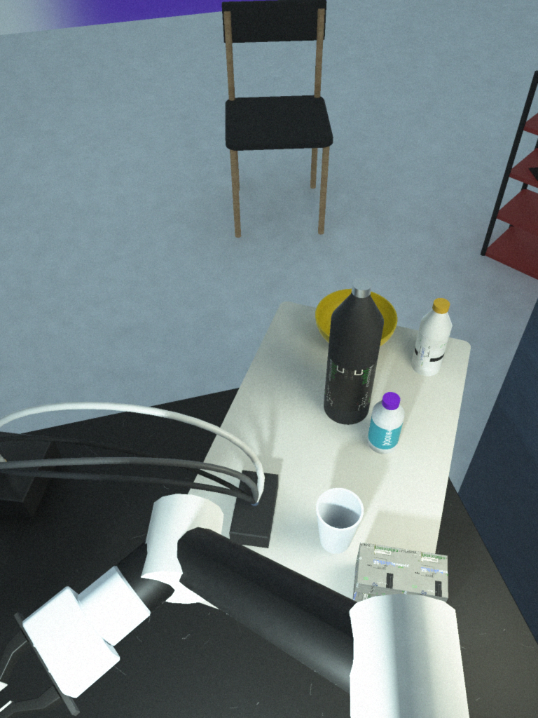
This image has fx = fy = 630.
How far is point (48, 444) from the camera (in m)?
1.092
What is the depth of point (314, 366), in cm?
128.6
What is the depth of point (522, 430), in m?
1.474
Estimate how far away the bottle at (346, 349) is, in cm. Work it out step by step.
Real size ≈ 8.4 cm
Edges: (329, 347), (378, 355)
Size in pixels = √((378 − 329)² + (355 − 347)²) = 50 px
Distance = focal length × real size ÷ size in pixels = 630 × 8.4 ÷ 50 = 105.8 cm
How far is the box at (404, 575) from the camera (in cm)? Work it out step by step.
Real size ≈ 13.1 cm
Edges: (355, 571), (447, 579)
Size in pixels = √((447 − 355)² + (579 − 571)²) = 92 px
Distance = focal length × real size ÷ size in pixels = 630 × 13.1 ÷ 92 = 89.7 cm
